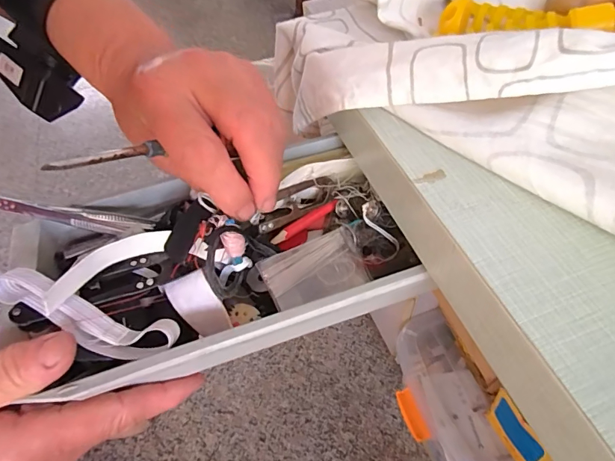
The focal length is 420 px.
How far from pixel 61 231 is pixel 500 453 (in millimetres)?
626

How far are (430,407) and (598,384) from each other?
0.551m

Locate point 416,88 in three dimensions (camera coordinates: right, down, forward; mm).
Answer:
(55, -72, 211)

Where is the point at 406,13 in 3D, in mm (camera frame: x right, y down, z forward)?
(64, -141, 271)

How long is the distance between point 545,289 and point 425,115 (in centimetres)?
10.3

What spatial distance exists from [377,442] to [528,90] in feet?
2.510

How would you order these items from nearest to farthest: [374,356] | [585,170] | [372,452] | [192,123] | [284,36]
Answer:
[585,170], [192,123], [284,36], [372,452], [374,356]

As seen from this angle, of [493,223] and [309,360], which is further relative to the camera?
[309,360]

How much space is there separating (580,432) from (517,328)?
3.7 cm

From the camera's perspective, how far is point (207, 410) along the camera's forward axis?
845 millimetres

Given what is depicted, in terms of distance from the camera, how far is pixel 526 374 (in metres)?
0.151

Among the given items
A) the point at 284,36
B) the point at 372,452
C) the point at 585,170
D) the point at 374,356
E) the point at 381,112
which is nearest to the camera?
the point at 585,170

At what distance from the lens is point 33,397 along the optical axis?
0.198m

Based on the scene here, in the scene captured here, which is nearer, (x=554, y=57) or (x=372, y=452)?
(x=554, y=57)

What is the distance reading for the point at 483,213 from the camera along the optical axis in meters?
0.184

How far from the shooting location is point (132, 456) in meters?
0.804

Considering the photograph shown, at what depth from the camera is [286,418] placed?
0.830m

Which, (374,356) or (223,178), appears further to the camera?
(374,356)

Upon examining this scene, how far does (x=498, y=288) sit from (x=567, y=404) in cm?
4.5

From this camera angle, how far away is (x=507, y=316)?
0.503ft

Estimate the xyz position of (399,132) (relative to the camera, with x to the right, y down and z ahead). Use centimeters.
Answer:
(5.0, -5.3, 22.5)

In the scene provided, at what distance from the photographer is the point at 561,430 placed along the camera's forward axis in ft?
0.462

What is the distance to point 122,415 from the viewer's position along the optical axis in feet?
0.687
